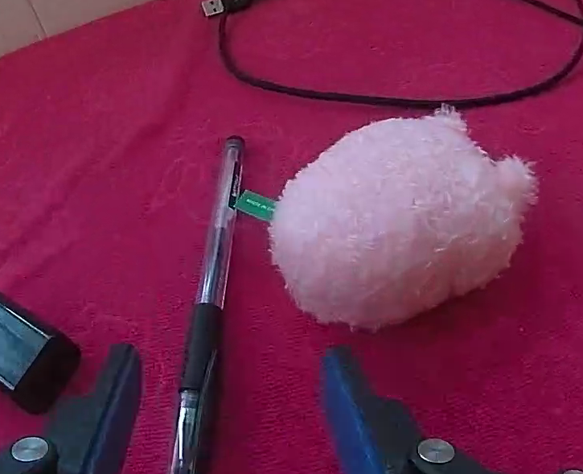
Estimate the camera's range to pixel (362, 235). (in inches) 5.0
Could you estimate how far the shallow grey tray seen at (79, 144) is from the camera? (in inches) Shallow grey tray not found
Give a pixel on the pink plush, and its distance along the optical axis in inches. (397, 220), 5.0 inches
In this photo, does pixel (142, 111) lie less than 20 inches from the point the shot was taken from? Yes
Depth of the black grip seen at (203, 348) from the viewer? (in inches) 5.8
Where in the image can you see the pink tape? No pink tape in view
